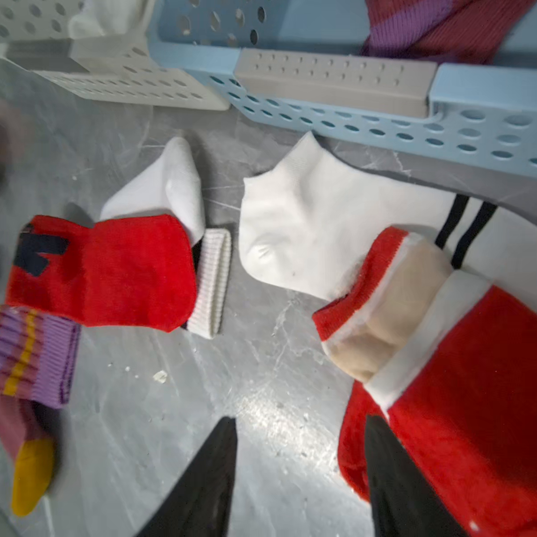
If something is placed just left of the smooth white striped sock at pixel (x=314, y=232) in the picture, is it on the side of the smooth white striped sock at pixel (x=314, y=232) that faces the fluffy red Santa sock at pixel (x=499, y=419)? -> no
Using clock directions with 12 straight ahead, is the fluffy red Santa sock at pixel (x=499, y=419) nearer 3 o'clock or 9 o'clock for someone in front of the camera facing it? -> 9 o'clock
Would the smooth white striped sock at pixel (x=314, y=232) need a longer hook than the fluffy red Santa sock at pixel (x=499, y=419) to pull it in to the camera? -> yes
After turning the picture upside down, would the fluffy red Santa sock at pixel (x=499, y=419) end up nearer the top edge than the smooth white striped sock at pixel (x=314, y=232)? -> yes
